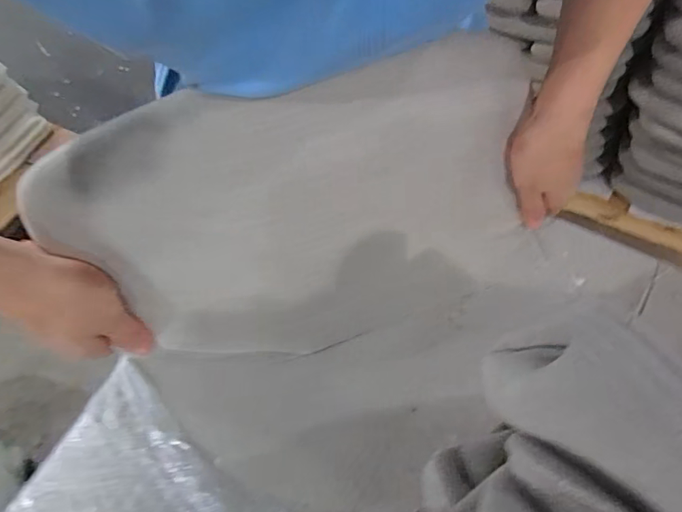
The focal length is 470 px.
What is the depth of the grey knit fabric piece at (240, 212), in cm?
41.3
